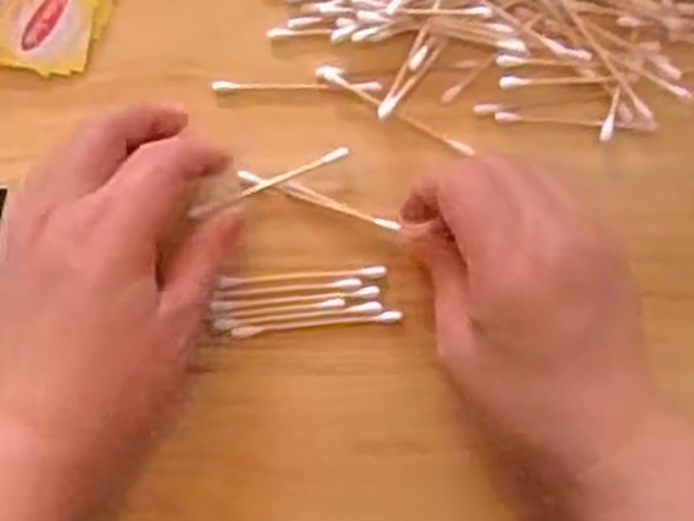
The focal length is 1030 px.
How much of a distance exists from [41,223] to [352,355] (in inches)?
5.30

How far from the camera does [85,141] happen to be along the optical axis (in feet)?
1.22

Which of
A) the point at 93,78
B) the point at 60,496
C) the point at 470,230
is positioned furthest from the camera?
the point at 93,78

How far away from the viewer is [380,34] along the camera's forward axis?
1.399 feet

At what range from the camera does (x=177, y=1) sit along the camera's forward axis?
1.432 ft

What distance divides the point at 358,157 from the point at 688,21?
15.8cm

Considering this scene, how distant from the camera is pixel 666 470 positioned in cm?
36.3

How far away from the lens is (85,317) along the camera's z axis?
35.0 cm

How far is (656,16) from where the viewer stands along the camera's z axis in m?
0.45

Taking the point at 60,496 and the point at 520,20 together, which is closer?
the point at 60,496

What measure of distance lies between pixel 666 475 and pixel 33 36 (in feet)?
0.96

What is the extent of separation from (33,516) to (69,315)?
67mm

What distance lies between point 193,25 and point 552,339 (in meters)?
0.20

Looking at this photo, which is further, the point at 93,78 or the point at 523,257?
the point at 93,78

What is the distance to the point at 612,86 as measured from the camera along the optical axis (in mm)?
447

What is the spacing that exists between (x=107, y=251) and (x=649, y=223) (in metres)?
0.24

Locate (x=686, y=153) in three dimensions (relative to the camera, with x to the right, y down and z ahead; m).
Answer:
(0.147, -0.047, 0.453)

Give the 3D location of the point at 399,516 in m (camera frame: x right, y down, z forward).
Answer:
(0.020, 0.099, 0.402)

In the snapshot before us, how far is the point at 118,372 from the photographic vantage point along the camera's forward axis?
35.4 cm

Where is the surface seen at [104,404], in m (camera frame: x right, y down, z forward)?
(-0.083, 0.049, 0.350)

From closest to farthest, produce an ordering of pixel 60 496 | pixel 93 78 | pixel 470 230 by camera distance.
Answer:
pixel 60 496 → pixel 470 230 → pixel 93 78

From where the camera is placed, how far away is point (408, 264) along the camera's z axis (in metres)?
0.43

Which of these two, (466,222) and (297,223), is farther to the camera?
(297,223)
